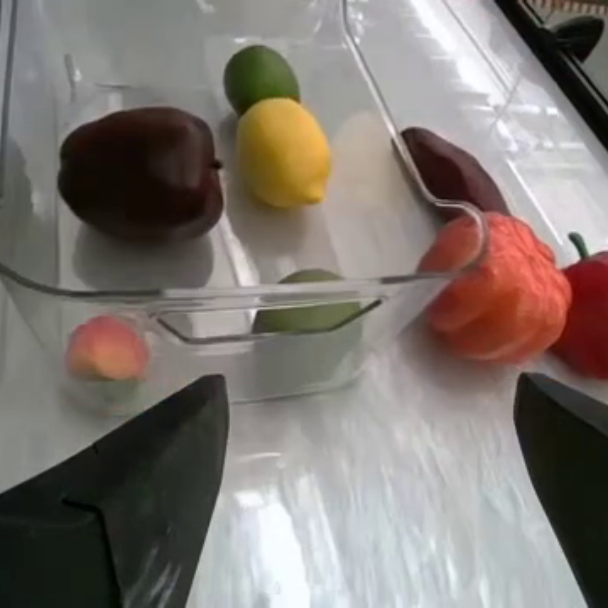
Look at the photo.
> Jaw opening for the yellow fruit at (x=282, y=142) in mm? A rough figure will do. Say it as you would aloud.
fifty-three millimetres
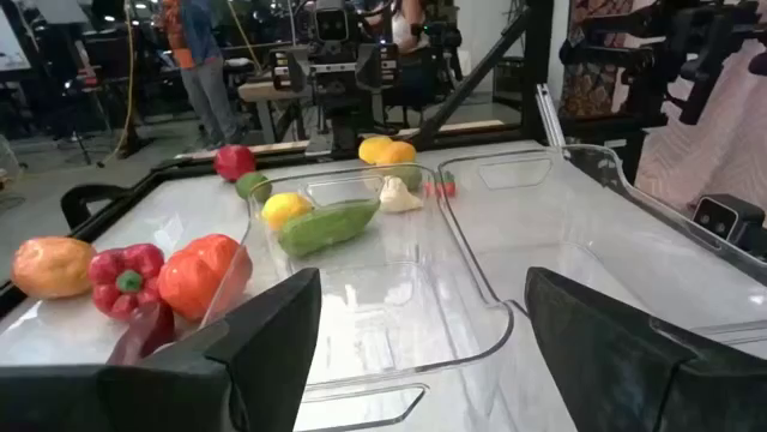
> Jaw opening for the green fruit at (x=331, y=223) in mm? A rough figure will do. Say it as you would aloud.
forty-three millimetres
